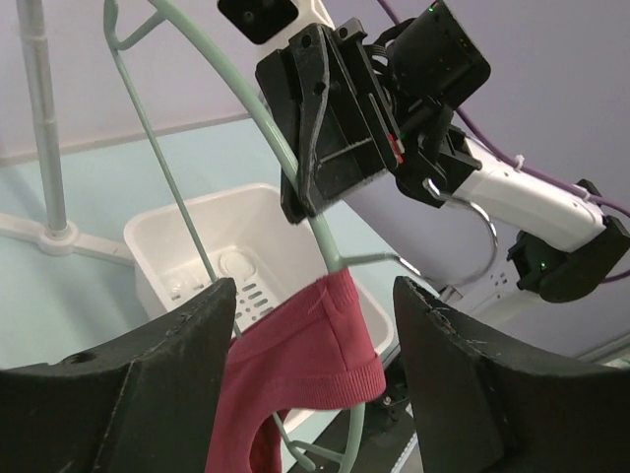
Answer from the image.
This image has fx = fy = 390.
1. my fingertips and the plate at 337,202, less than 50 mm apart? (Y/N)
Not visible
